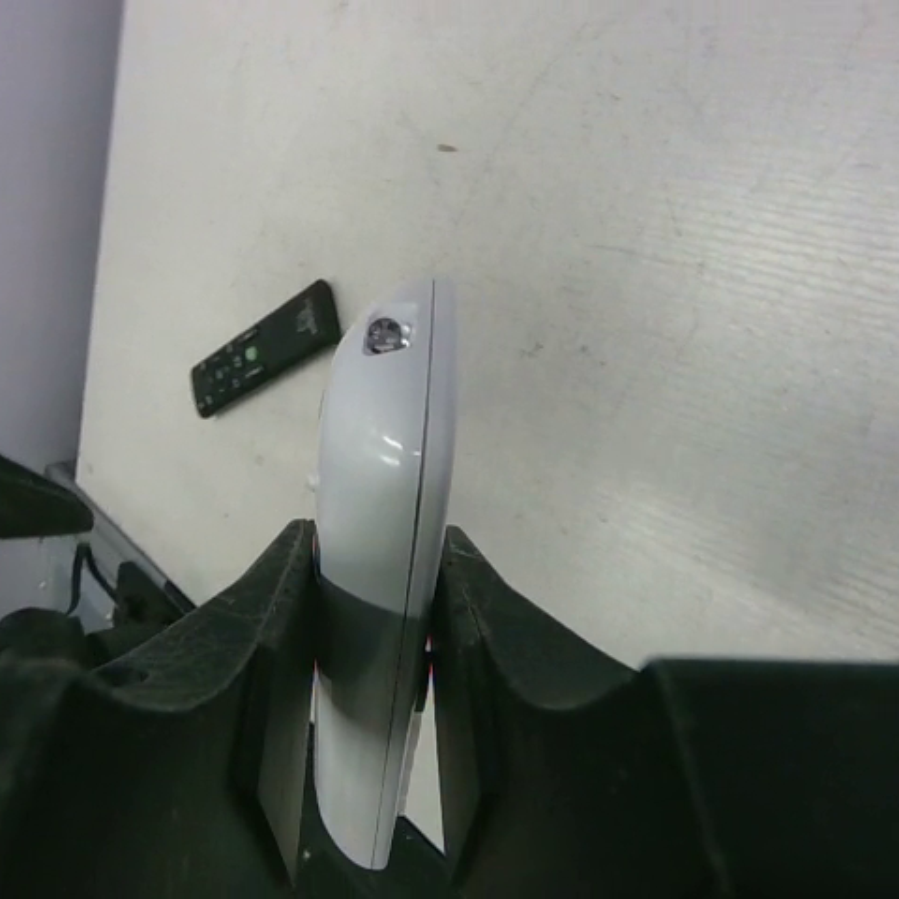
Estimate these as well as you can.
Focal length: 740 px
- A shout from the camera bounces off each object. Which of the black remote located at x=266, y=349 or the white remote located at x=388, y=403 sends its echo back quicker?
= the white remote
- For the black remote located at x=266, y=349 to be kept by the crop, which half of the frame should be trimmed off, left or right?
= right
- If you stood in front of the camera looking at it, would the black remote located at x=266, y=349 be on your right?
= yes
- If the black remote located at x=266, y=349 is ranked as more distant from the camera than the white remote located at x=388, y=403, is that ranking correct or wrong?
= correct
